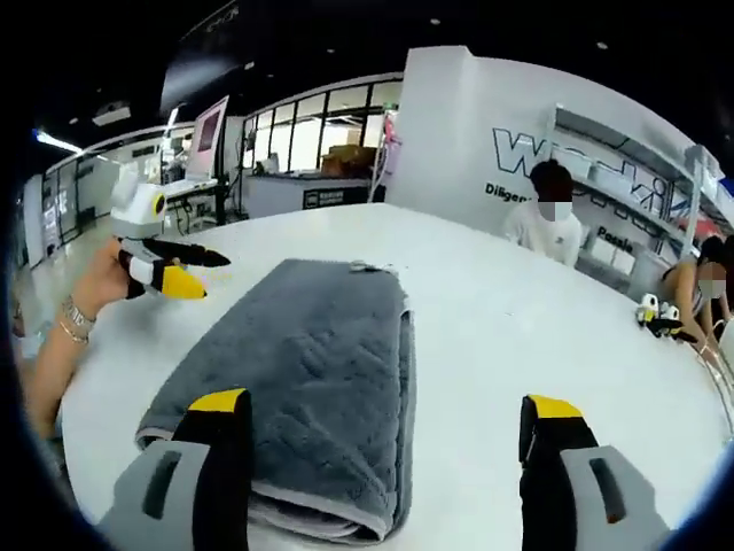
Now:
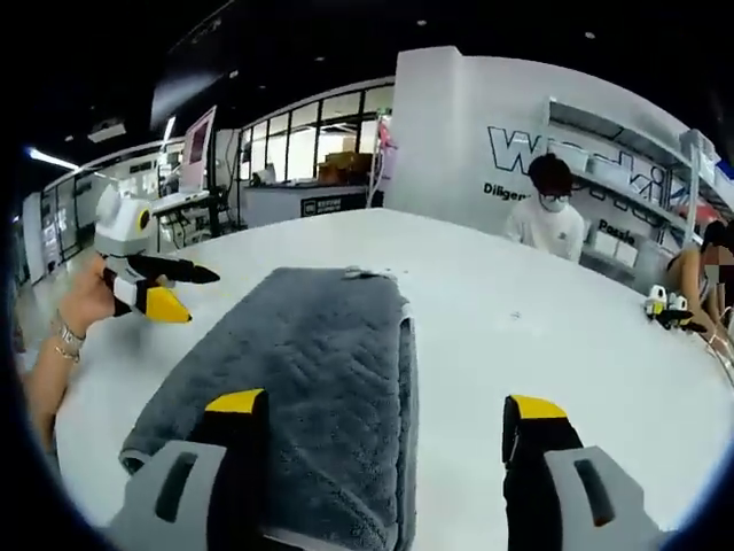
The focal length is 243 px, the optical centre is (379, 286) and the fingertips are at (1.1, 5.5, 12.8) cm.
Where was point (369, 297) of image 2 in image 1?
[373, 290]
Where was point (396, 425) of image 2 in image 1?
[396, 404]
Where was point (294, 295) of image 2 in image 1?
[303, 284]
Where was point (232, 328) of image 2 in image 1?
[245, 313]
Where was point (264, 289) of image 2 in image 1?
[275, 278]
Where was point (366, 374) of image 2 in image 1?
[371, 358]
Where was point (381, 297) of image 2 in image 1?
[384, 291]
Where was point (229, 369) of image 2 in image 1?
[245, 350]
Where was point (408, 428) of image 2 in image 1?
[407, 408]
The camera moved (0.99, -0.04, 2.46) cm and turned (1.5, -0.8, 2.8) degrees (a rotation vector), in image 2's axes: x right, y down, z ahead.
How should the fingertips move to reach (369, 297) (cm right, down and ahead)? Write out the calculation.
Match in image 1: (373, 290)
Lens distortion: small
Without the rotation = (373, 290) rotated by (-1.5, 0.8, -2.8) degrees = (377, 297)
Disparity in x = 377 - 369 = 8 px, too small to triangulate
Depth ~ 28.2 cm
Right of the camera = (x - centre x) * depth / focal length = (369 - 379) * 28.2 / 243 = -1.2 cm
Down from the camera = (y - centre y) * depth / focal length = (297 - 286) * 28.2 / 243 = 1.3 cm
From the fingertips = (right, down, depth) - fingertips = (-1.2, 1.3, 28.2) - (1.1, 5.5, 12.8) = (-2.3, -4.2, 15.4) cm
Would the fingertips close on that exact spot? no
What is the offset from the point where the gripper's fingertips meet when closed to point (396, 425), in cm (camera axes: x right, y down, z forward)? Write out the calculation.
Match in image 1: (396, 404)
Lens distortion: too large to triangulate
Depth ~ 14.5 cm
Right of the camera ~ 1.2 cm
Down from the camera ~ 9.4 cm
From the fingertips = (right, down, depth) - fingertips = (1.2, 9.4, 14.5) - (1.1, 5.5, 12.8) = (0.1, 3.9, 1.7) cm
Would the fingertips close on that exact spot? no
